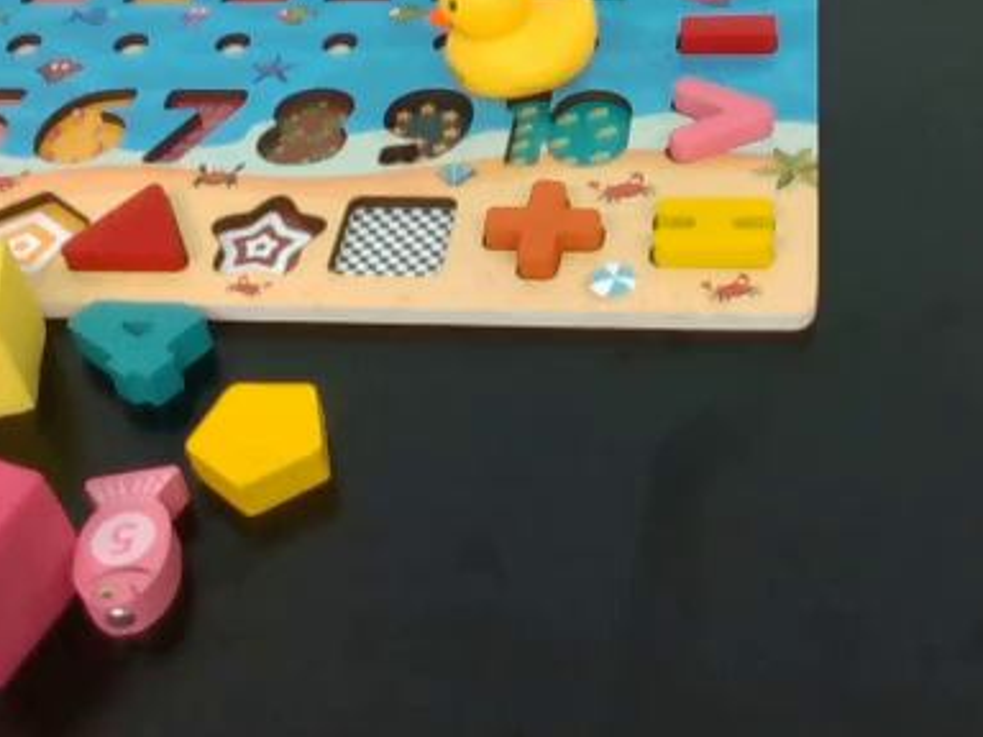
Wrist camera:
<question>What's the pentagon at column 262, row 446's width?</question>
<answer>Roughly 3.0 cm</answer>
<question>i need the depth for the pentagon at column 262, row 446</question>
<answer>Roughly 34.6 cm</answer>
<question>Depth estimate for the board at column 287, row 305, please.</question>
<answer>Roughly 39.4 cm</answer>
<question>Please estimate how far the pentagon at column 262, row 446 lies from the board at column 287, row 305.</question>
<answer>Roughly 5.6 cm</answer>
